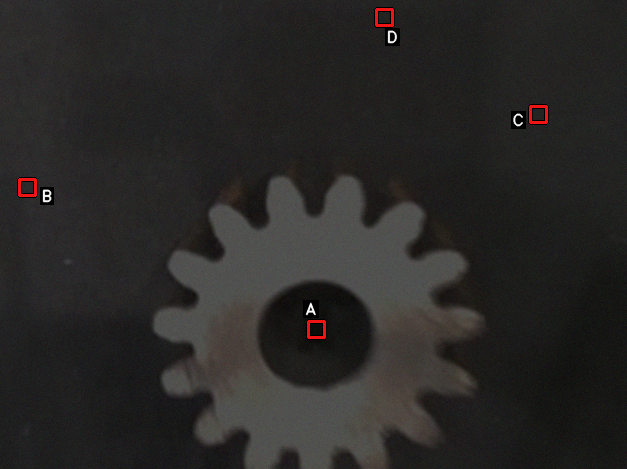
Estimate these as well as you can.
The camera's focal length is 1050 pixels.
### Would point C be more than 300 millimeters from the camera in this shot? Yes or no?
No.

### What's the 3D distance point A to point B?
49 millimeters.

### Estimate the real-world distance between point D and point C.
26 millimeters.

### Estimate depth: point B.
155 millimeters.

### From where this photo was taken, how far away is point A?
146 millimeters.

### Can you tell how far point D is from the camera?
150 millimeters.

